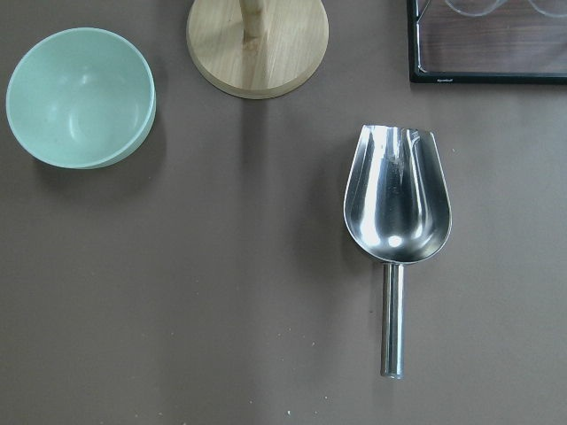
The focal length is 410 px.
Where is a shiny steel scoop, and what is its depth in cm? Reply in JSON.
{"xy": [396, 198], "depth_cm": 39.0}
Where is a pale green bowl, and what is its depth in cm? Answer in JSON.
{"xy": [81, 93], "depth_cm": 41.6}
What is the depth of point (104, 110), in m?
0.418
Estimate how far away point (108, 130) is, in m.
0.416
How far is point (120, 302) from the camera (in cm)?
39.7
